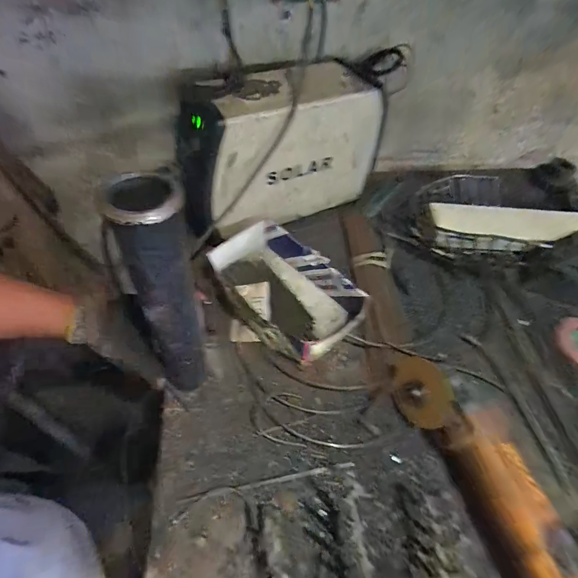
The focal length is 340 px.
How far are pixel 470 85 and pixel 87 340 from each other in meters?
0.901

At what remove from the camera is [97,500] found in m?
0.683

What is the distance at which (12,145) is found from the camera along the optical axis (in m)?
0.685

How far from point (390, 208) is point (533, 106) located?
431mm

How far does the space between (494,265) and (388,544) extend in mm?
461

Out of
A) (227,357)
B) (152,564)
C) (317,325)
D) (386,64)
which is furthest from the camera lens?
(386,64)

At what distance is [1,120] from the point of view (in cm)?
64.6

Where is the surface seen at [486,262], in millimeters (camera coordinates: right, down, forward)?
(344, -46, 589)

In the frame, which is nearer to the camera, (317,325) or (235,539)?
(235,539)

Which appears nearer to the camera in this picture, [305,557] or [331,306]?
[305,557]

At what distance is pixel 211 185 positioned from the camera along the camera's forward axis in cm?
51.0

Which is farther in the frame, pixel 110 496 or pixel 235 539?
pixel 110 496

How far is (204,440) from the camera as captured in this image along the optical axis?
1.346 feet

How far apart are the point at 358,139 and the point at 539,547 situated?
0.570 metres

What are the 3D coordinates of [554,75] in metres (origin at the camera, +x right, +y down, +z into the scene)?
(0.564, -0.455, 0.718)

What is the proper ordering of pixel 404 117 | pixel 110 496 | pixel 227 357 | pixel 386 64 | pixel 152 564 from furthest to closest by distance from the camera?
1. pixel 404 117
2. pixel 110 496
3. pixel 386 64
4. pixel 227 357
5. pixel 152 564

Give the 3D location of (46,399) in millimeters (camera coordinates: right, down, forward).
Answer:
(-918, 417, 1276)

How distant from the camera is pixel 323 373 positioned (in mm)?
486

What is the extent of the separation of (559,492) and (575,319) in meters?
0.293

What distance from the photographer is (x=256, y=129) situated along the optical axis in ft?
1.528

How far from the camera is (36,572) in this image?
0.254 m

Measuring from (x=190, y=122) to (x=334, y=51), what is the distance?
13.54 inches

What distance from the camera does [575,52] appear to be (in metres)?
0.681
